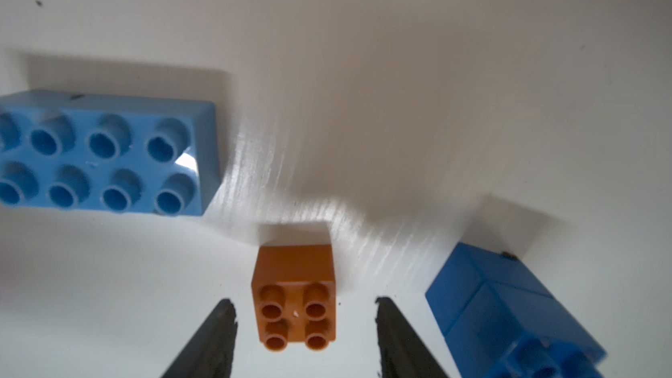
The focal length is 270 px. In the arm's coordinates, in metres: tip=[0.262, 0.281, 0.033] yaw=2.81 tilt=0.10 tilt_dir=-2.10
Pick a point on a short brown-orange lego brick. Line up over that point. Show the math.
Short brown-orange lego brick: pixel (294, 298)
Going straight down, the gripper lands at: (300, 301)
Gap right in the image ≈ -0.002 m
Gap up in the image ≈ 0.000 m
Image right, in the arm's axes = (cos(yaw), sin(yaw)) = (cos(2.81), sin(2.81)) = (-0.946, 0.326)
Image up, in the arm's axes = (-sin(yaw), cos(yaw)) = (-0.326, -0.946)
Move = gap right × image right + gap up × image up = -0.002 × (-0.946, 0.326) + 0.000 × (-0.326, -0.946) = (0.002, -0.001) m
Target = tip + move = (0.262, 0.281) + (0.002, -0.001) = (0.264, 0.280) m
Distance to move = √(0.002² + (-0.001)²) = 0.002 m
Lined up before the move (within 0.02 m)? 0.002 < 0.02, so yes
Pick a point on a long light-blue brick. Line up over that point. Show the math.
Long light-blue brick: pixel (93, 155)
Going straight down, the gripper lands at: (300, 301)
Gap right in the image ≈ -0.061 m
Gap up in the image ≈ 0.055 m
Image right, in the arm's axes = (cos(yaw), sin(yaw)) = (cos(2.81), sin(2.81)) = (-0.946, 0.326)
Image up, in the arm's axes = (-sin(yaw), cos(yaw)) = (-0.326, -0.946)
Move = gap right × image right + gap up × image up = -0.061 × (-0.946, 0.326) + 0.055 × (-0.326, -0.946) = (0.040, -0.072) m
Target = tip + move = (0.262, 0.281) + (0.040, -0.072) = (0.302, 0.209) m
Distance to move = √(0.040² + (-0.072)²) = 0.082 m
Lined up before the move (within 0.02 m)? 0.082 ≥ 0.02, so no
